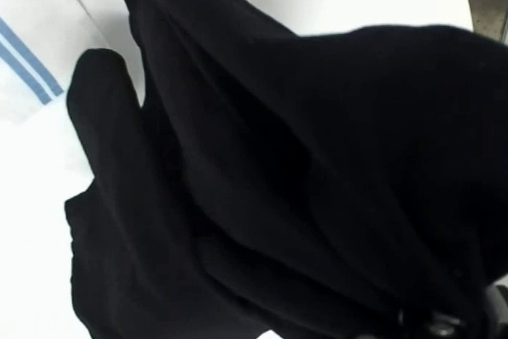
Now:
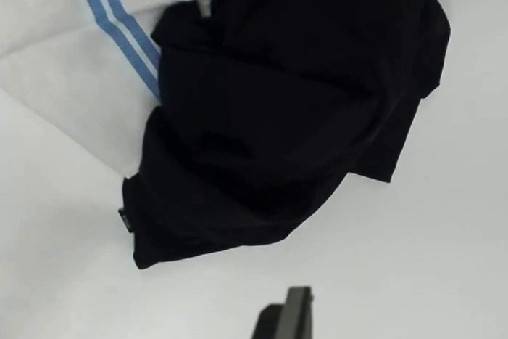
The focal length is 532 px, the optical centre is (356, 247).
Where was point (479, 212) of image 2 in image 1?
hidden
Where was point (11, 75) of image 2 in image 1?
out of view
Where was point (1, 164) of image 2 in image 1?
out of view
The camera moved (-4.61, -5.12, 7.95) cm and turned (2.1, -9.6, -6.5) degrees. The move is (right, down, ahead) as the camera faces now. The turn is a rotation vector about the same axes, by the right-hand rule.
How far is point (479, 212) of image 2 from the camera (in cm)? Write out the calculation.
In image 1: hidden, so can't triangulate
Estimated depth ~ 62.6 cm
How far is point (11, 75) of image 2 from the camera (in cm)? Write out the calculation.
In image 1: out of view, so can't triangulate
Estimated depth ~ 41.8 cm
